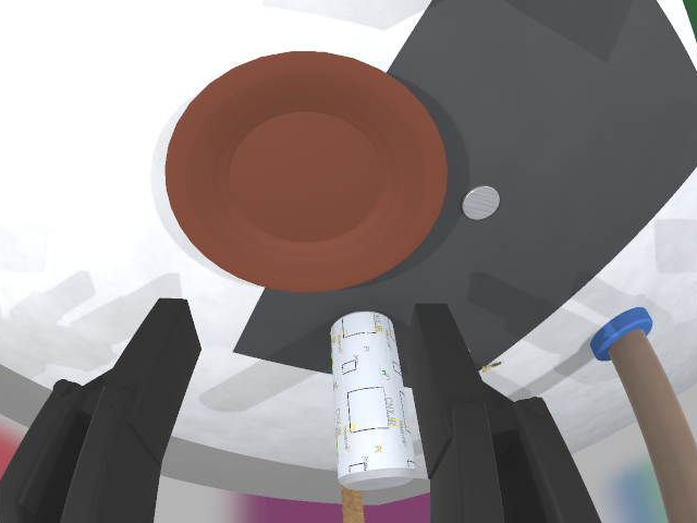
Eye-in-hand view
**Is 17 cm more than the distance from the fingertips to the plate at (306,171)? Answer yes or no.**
yes

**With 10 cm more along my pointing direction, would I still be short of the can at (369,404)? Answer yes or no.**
no

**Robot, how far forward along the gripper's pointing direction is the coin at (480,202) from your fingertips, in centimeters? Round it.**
13

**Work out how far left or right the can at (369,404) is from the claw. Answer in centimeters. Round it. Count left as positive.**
-3

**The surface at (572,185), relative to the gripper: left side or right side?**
right

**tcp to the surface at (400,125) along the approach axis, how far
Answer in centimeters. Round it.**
10

